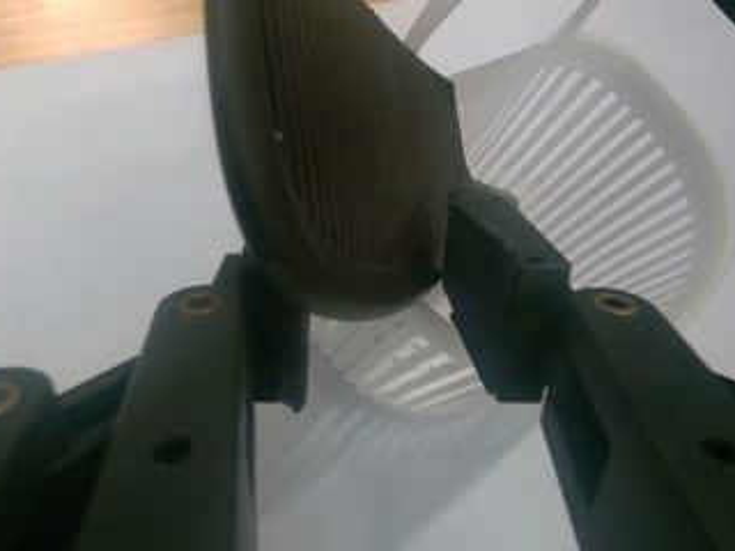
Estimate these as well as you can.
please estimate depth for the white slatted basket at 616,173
19.9 cm or so.
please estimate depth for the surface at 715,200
16.4 cm or so.
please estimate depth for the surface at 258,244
7.5 cm or so.
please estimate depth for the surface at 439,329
10.9 cm or so.
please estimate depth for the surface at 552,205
22.6 cm or so.
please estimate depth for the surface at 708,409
6.1 cm or so.
